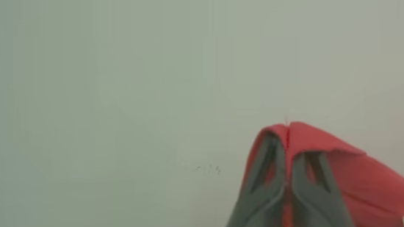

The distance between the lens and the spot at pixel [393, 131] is 19.9 cm.
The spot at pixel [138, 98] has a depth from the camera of 18.5 cm.
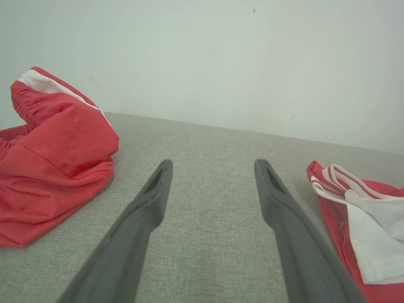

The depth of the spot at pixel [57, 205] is 19.0 cm.
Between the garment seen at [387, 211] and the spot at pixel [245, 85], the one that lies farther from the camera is the spot at pixel [245, 85].
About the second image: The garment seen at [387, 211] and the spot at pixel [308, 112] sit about 46.0 cm from each other.
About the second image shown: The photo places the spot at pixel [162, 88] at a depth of 57.4 cm.
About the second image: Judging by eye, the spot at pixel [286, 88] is 55.7 cm from the camera.
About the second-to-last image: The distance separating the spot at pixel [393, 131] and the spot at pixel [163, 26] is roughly 14.7 cm.
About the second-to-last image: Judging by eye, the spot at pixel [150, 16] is 19.8 cm from the camera.
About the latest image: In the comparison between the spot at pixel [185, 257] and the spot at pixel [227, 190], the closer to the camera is the spot at pixel [185, 257].
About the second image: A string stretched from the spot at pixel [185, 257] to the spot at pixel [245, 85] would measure 49.0 cm.
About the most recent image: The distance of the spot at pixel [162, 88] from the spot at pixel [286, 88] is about 34.3 cm.
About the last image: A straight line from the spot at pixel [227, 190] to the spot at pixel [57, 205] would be 17.9 cm long.
